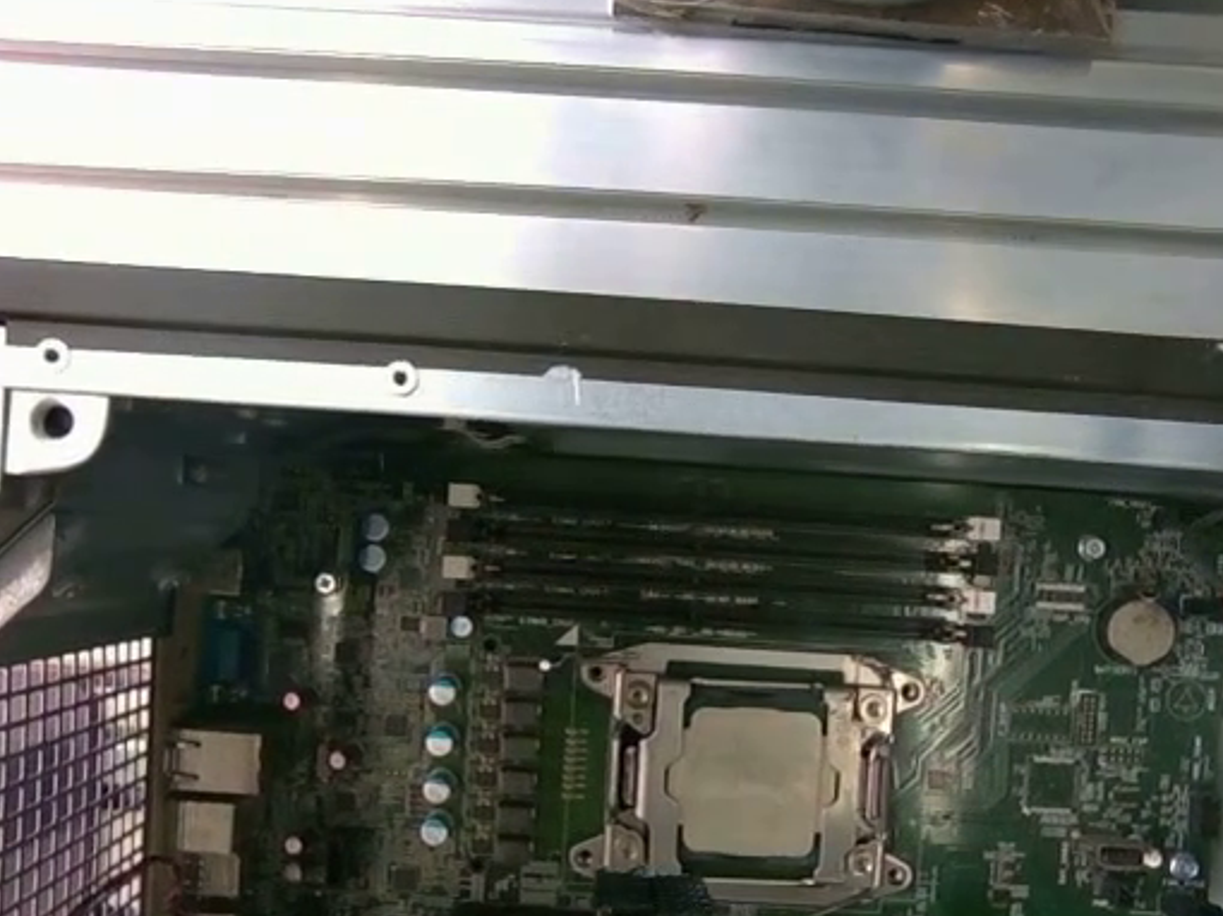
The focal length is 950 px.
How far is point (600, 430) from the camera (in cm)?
14.0
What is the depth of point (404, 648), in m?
0.29
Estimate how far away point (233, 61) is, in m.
0.31
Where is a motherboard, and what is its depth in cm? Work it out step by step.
Pixel: (900, 713)
Edges: (174, 732), (1211, 773)
Size in the image = √((1211 - 174)² + (773 - 732)²) = 1038 px
Actual size ≈ 30.7 cm
Depth = focal length × actual size / size in the image = 950 × 30.7 / 1038 = 28.1 cm
